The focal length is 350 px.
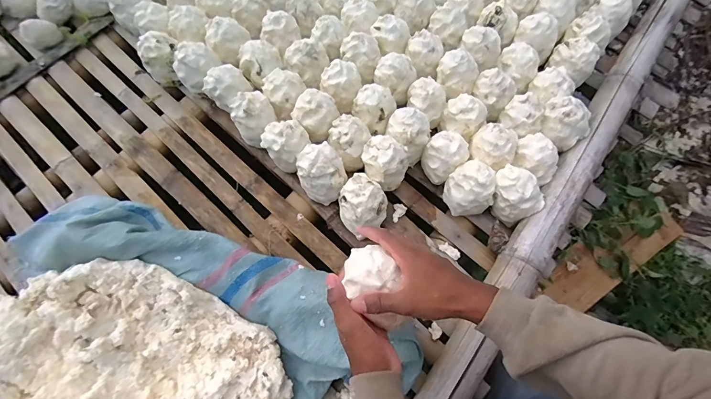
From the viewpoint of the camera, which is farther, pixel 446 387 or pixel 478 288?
pixel 446 387

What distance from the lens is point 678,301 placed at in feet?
4.76

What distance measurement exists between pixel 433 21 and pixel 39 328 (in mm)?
903

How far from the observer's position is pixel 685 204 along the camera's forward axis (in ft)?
5.12

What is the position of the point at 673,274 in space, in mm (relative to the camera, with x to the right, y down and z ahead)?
(1330, 312, 1472)

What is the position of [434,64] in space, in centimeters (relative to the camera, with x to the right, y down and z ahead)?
(16.5, -28.2, 73.4)

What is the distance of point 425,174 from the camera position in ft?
2.37

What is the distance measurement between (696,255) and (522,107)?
144.3 centimetres

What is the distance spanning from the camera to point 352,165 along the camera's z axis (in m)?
0.68

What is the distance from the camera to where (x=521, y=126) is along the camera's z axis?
0.68 meters

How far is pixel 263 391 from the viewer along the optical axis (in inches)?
21.27

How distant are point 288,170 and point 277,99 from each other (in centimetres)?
14.4

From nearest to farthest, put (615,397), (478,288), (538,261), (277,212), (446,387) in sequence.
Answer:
(615,397), (478,288), (446,387), (538,261), (277,212)

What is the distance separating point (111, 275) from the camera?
0.58m

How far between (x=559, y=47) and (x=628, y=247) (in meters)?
1.11

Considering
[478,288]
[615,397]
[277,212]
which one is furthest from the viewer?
[277,212]

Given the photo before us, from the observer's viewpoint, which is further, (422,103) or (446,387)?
(422,103)

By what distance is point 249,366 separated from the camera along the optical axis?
21.79 inches

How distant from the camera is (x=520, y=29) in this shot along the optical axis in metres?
0.75

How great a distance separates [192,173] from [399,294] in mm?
528

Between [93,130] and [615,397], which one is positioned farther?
[93,130]

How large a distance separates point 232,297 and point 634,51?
0.93 metres

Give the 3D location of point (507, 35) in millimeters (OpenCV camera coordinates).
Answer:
(332, -359, 768)
